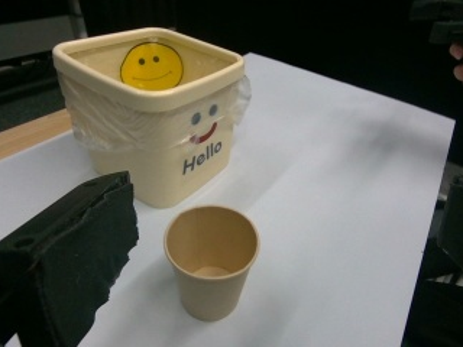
Operator: With the cream square bin @ column 139, row 132 as the reference, is the tan paper cup to its left or right in the image?
Robot: right
Operator: Is the cream square bin @ column 139, row 132 skinnier than 300 millimeters? Return a boolean.
Robot: true
Operator: To drag the tan paper cup across to the cream square bin @ column 139, row 132, does it go up or down in the image?
Robot: up
